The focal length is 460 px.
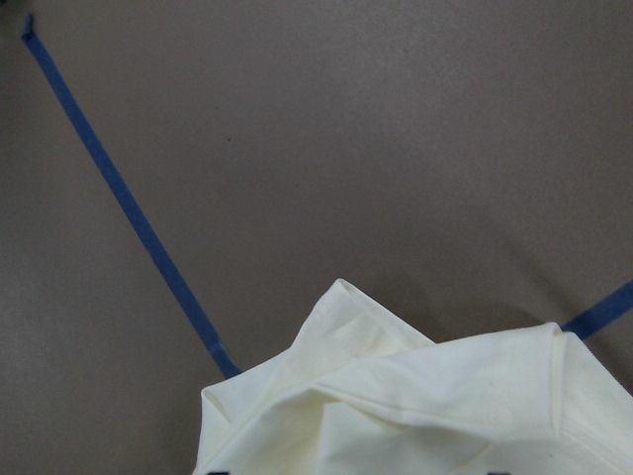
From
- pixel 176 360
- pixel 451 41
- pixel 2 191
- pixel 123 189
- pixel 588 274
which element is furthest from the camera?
pixel 2 191

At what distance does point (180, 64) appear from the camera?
0.918 ft

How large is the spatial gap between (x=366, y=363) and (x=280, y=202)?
99mm

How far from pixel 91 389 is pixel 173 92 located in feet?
0.610

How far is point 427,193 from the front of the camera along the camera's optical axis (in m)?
0.232

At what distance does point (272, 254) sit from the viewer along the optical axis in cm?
25.2

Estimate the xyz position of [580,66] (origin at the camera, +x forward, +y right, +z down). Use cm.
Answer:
(21.9, 12.6, -8.1)

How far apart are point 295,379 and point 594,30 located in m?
0.222

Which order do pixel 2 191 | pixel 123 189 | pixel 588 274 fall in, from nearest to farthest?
pixel 588 274
pixel 123 189
pixel 2 191

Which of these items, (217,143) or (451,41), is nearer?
(451,41)

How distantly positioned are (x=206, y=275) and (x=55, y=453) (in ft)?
0.477

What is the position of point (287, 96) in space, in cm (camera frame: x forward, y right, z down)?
(25.9, -1.7, -7.9)

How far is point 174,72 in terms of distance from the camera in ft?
0.919

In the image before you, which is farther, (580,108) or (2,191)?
(2,191)

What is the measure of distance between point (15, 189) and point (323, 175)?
0.699ft

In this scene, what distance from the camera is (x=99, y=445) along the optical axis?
0.880ft

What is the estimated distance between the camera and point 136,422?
0.263 meters

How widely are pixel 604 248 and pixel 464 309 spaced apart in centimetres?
6.8

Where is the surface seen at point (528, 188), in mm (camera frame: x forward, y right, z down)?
(220, 101, -23)

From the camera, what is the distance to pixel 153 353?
10.43 inches

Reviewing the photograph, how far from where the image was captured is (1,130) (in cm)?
31.4

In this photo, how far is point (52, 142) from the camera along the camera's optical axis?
300 mm

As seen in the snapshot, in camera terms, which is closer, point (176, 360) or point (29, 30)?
point (176, 360)
